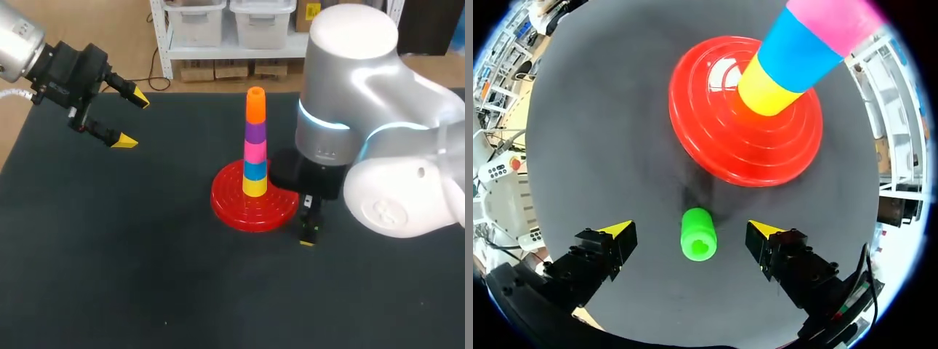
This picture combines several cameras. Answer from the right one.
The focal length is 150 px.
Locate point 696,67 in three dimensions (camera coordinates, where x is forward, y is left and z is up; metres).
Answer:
(0.118, 0.000, 0.094)

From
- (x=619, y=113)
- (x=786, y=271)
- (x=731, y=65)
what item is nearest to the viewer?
(x=786, y=271)

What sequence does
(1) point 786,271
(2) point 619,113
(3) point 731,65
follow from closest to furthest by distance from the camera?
(1) point 786,271, (3) point 731,65, (2) point 619,113

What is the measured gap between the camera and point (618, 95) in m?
0.140

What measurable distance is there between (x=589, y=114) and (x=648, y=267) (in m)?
0.189

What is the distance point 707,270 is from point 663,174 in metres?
0.113

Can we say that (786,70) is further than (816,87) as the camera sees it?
No

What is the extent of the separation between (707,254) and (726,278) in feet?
0.308

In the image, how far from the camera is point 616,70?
0.459ft

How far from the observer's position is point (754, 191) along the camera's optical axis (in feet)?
0.460

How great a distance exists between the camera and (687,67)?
0.119 meters

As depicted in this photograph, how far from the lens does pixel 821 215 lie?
0.462 ft

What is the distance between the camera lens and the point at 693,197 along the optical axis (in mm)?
140

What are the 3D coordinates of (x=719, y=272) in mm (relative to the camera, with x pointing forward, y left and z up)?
(140, -25, -112)

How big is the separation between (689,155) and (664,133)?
3.4 centimetres

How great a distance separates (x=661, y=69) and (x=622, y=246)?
0.172 meters

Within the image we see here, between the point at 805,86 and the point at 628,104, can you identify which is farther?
the point at 628,104

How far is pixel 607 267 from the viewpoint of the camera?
63mm

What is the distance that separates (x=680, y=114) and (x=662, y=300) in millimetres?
214

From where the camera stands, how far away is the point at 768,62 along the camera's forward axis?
0.067 metres

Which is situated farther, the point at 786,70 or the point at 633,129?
the point at 633,129

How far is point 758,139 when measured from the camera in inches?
4.63

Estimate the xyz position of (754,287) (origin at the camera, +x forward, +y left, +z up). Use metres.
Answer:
(0.140, -0.071, -0.147)
